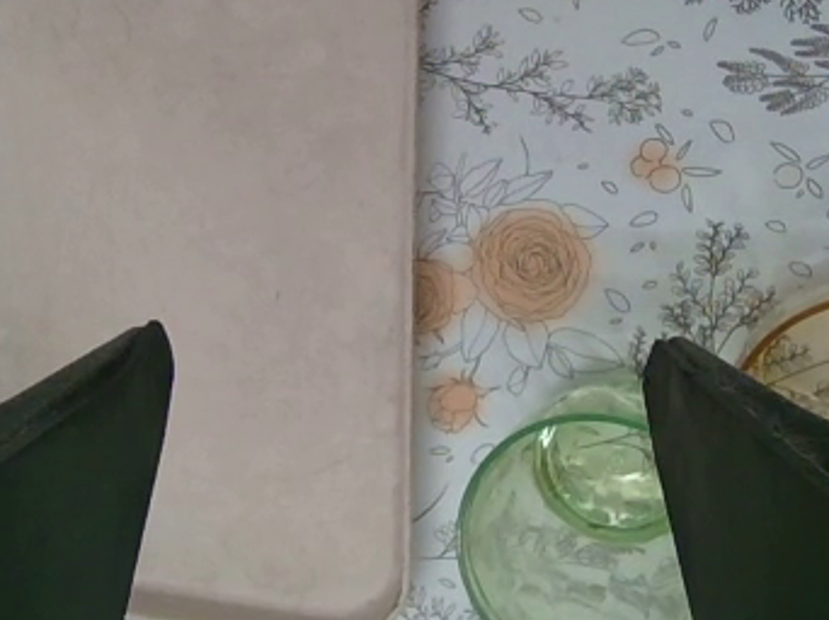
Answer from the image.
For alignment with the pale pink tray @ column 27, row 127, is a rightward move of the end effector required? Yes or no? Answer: No.
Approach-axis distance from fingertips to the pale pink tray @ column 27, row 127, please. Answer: To be level with the pale pink tray @ column 27, row 127, the gripper must still advance 18 centimeters.
